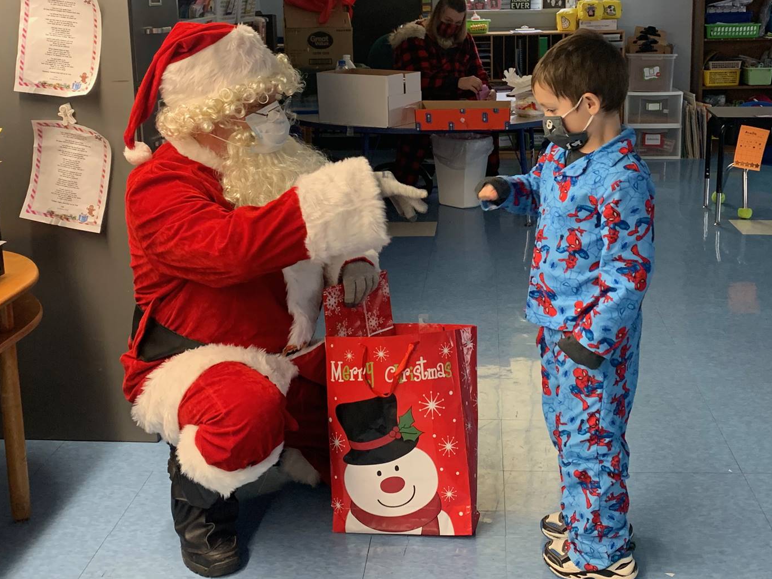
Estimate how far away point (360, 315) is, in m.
2.389
